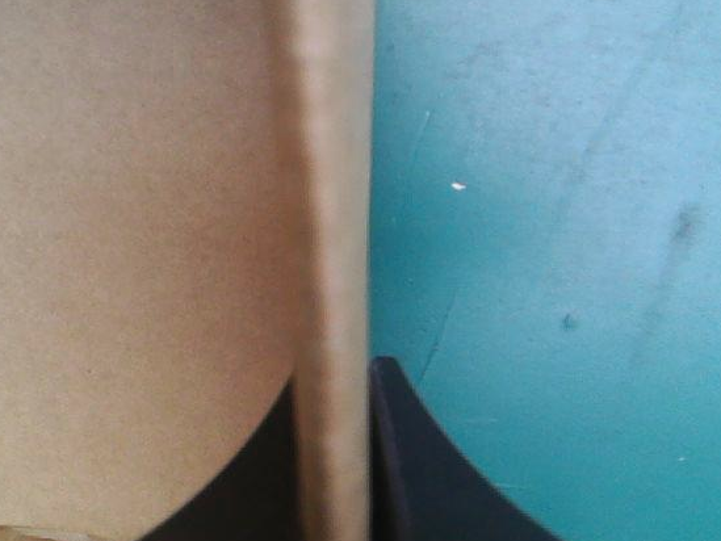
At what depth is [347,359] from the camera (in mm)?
182

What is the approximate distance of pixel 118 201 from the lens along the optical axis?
0.554 feet

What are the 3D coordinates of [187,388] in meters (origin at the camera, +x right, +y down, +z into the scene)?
(-0.049, 0.033, 0.183)

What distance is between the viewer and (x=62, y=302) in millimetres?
178

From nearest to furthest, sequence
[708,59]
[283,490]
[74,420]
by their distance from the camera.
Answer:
[283,490], [708,59], [74,420]

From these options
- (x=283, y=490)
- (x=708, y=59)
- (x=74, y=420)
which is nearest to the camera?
(x=283, y=490)

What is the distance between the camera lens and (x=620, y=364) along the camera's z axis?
0.599 ft

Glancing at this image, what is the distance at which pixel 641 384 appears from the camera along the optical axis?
18.4 centimetres

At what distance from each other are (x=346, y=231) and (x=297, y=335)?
3.2cm

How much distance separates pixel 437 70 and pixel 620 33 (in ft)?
0.143

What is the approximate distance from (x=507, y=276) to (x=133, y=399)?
0.361 feet

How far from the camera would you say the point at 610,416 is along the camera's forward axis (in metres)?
0.188

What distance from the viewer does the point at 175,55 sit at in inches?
6.15

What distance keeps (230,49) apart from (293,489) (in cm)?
11.3

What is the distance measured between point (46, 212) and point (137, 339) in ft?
0.138

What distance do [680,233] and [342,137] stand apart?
0.090 meters

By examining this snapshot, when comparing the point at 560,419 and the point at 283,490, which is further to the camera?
the point at 560,419

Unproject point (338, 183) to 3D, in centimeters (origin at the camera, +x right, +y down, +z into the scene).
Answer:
(-0.6, -2.3, 16.9)

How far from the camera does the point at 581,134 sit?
0.164 meters

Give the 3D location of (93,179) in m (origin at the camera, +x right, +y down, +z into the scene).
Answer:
(-0.070, -0.024, 0.168)

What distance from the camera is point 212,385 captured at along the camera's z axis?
0.182 meters

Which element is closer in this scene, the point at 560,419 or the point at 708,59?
the point at 708,59

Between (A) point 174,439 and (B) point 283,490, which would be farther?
(A) point 174,439
